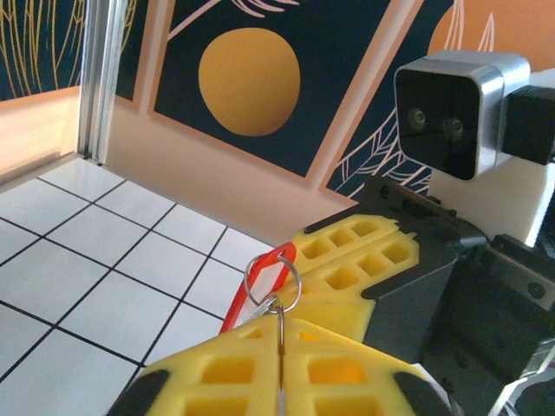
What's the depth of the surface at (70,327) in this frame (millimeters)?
The depth is 368 millimeters.
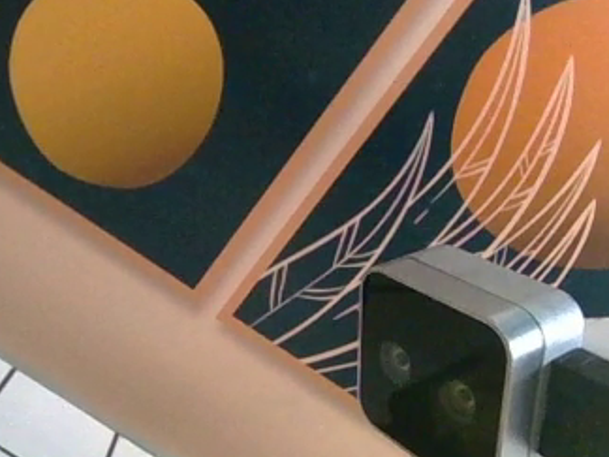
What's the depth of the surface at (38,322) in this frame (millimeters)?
The depth is 661 millimeters.
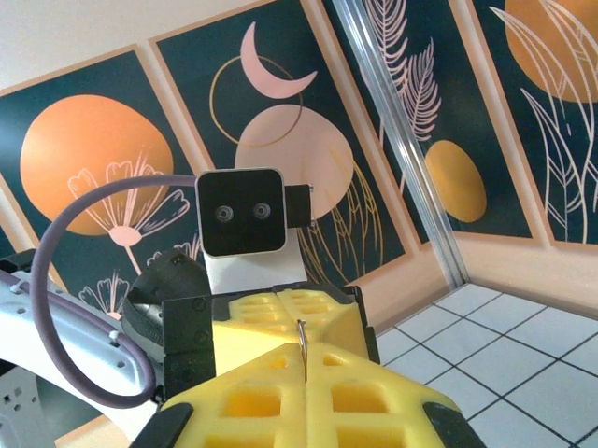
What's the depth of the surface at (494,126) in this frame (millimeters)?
The depth is 590 millimeters.
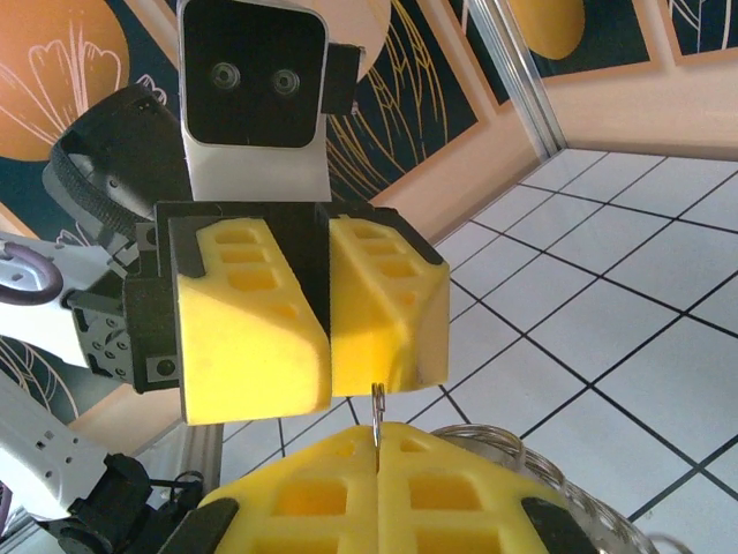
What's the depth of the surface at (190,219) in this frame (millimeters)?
The depth is 127 millimeters.
